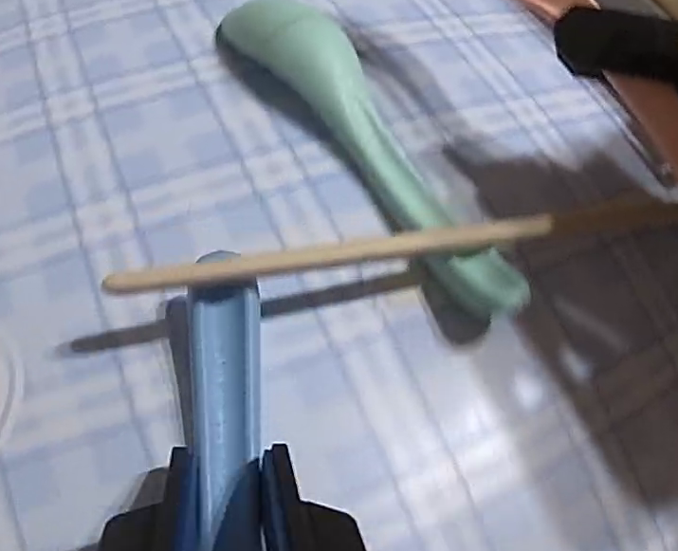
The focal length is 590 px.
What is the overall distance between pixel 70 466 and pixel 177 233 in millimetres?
68

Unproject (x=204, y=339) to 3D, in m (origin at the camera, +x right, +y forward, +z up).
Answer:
(-0.030, 0.127, -0.014)

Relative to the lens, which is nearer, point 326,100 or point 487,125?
point 326,100

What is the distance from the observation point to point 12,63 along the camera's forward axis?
0.18 meters

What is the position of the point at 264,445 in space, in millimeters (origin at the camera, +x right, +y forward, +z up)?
(-17, 129, -39)

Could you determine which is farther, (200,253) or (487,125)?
(487,125)

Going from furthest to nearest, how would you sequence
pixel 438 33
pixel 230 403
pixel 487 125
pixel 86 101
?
pixel 438 33 > pixel 487 125 > pixel 86 101 > pixel 230 403

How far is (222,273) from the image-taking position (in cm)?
12.8

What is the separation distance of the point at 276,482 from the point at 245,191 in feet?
0.29

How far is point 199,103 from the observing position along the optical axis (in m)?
0.18

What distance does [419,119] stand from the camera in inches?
7.60

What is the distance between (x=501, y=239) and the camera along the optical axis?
0.15m

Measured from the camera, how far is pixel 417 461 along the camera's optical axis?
0.444 feet

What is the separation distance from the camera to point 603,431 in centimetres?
14.9

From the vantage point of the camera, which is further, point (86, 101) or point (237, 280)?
point (86, 101)

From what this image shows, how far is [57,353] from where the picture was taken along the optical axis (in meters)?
0.13

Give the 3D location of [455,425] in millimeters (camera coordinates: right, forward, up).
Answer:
(30, 142, -37)

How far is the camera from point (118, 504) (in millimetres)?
117

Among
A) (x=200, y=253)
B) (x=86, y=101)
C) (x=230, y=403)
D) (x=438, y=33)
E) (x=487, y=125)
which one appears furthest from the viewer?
(x=438, y=33)

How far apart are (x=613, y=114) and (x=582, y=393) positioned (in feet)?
0.42

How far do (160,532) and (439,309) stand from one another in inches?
3.83

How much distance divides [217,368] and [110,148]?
0.273 ft

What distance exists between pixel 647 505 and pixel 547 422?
0.136 feet
